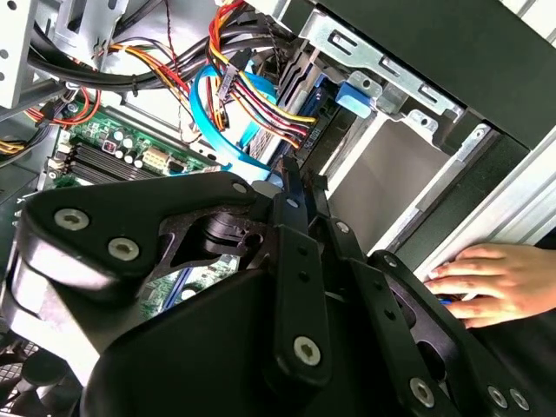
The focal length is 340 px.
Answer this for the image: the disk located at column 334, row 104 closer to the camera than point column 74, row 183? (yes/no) yes
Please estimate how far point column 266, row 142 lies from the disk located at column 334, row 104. 52 mm
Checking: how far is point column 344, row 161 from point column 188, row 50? 141 mm
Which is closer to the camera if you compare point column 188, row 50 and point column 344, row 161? point column 344, row 161
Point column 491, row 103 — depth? 150 mm
